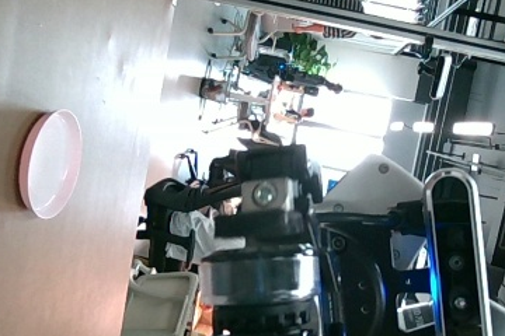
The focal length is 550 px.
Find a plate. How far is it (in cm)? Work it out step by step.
Position in the image: (51, 153)
Edge pixels: (41, 217), (59, 111)
Size in the image = √((59 − 41)² + (217 − 111)²) = 108 px
Real size ≈ 16.9 cm
Distance from the camera = focal length × real size ÷ size in the image = 550 × 16.9 ÷ 108 = 86.1 cm
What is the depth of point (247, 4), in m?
1.37
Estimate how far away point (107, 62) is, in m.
1.03
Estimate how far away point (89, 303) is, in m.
1.21
